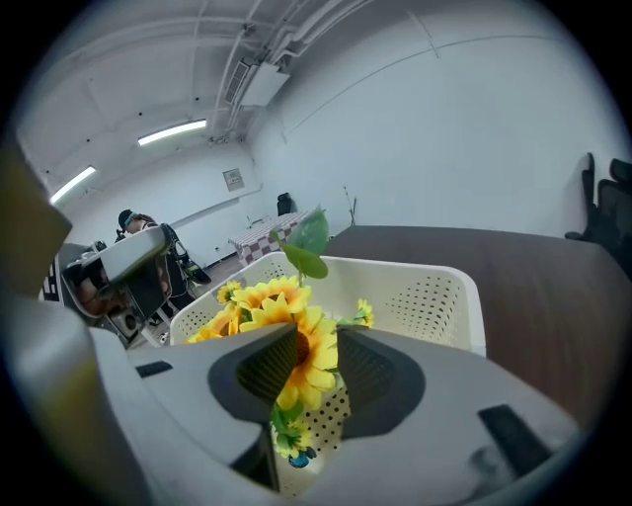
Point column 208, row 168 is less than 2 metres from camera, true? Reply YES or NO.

NO

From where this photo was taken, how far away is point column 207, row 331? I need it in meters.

0.13

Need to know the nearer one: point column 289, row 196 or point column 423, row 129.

point column 423, row 129

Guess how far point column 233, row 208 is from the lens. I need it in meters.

3.53

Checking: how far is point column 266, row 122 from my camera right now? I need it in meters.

2.43

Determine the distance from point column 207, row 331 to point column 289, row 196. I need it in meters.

3.21

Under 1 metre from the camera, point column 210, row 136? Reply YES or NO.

NO

